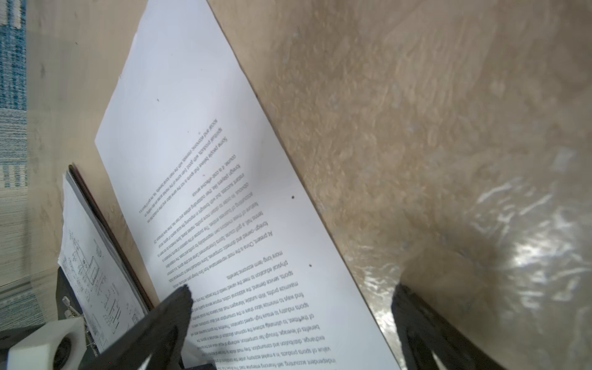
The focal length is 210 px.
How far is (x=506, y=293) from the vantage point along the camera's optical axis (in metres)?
0.078

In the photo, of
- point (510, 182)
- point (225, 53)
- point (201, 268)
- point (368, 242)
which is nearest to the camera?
point (510, 182)

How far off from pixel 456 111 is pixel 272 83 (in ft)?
0.277

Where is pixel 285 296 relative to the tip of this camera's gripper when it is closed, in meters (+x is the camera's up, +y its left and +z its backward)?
(-0.017, 0.004, -0.038)

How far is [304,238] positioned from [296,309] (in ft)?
0.152

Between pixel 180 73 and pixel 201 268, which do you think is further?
pixel 201 268

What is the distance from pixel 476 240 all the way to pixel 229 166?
0.429 ft

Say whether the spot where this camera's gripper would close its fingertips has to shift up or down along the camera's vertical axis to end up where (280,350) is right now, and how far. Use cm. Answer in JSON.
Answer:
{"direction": "down", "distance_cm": 5.6}

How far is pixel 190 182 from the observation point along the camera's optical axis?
162 mm

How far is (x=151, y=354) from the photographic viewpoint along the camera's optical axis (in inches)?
2.77

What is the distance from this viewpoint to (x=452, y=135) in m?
0.079

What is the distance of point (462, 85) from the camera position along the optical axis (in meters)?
0.075

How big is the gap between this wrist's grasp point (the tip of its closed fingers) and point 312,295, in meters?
0.033

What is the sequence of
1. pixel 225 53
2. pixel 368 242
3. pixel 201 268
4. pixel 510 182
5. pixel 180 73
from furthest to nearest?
pixel 201 268 > pixel 180 73 > pixel 225 53 > pixel 368 242 > pixel 510 182

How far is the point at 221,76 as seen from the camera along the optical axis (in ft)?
0.426

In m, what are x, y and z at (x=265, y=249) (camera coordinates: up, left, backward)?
(-0.040, 0.018, -0.135)

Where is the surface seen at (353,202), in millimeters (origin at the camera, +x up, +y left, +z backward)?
(-9, -29, -102)

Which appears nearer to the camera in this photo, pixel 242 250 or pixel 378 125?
pixel 378 125

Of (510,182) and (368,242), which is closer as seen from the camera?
(510,182)

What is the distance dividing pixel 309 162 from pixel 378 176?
0.035 m

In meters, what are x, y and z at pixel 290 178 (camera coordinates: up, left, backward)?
(0.002, 0.001, -0.117)

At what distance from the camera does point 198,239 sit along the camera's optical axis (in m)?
0.169

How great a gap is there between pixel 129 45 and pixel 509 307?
0.923 ft

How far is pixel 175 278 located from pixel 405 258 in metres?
0.199

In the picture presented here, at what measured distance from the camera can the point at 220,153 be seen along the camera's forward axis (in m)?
0.141

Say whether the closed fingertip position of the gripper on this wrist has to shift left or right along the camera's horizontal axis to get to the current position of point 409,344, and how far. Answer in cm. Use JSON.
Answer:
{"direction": "right", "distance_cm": 4.8}

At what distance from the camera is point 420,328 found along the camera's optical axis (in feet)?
0.251
